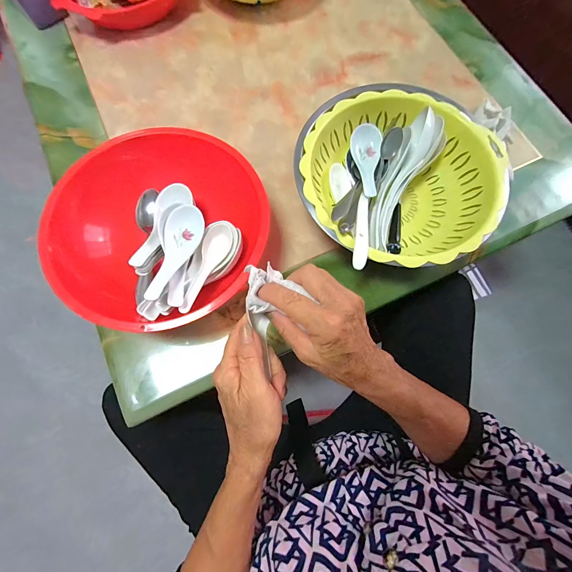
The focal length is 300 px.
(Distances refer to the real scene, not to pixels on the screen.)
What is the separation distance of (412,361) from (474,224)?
266mm

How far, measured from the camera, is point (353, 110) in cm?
40.9

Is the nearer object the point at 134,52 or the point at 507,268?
the point at 134,52

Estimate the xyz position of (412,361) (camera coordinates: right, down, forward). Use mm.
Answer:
(226, 134, 533)

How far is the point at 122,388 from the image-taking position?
1.188ft

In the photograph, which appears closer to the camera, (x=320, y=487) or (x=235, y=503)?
(x=235, y=503)

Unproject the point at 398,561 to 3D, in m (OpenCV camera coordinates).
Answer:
(0.076, 0.187, 0.201)

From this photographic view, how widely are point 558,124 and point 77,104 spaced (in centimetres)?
77.8

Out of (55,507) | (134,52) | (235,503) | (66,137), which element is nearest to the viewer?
(235,503)

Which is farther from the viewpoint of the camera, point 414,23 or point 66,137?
point 414,23

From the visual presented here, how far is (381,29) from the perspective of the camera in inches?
21.34

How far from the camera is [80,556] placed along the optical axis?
2.590 ft

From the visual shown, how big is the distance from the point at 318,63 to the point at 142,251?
0.445 meters

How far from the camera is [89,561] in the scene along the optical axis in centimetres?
79.2

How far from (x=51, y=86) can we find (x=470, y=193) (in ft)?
2.183

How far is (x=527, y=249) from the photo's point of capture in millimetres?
971

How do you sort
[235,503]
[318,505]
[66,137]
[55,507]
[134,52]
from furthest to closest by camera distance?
1. [55,507]
2. [134,52]
3. [66,137]
4. [318,505]
5. [235,503]

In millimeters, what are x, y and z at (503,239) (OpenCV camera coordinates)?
(304, -65, 418)

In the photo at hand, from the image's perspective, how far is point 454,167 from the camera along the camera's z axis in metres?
0.419

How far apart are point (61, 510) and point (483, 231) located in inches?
45.84

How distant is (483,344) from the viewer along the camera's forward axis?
4.062 ft

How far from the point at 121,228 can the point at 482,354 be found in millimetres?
1396

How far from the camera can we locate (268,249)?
1.384 ft
